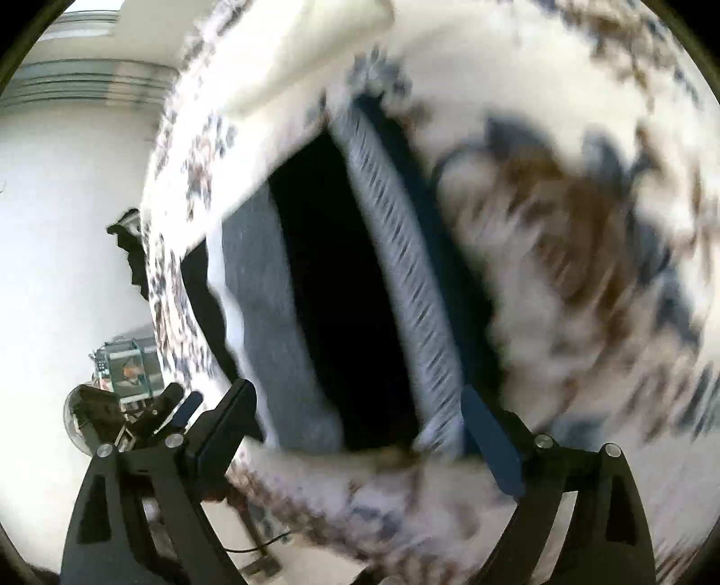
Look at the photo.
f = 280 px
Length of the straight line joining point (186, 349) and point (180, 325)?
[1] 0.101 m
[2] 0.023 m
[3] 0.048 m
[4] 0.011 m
[3] 0.048 m
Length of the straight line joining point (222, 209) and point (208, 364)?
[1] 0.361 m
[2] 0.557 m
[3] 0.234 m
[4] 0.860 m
[3] 0.234 m
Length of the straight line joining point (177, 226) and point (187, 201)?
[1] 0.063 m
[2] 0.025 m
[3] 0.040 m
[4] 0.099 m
[1] 0.063 m
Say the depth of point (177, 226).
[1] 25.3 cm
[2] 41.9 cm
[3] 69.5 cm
[2] 41.9 cm
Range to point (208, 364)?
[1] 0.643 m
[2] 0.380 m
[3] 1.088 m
[2] 0.380 m
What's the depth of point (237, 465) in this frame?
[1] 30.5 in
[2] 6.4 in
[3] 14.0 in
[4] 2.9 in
[3] 14.0 in
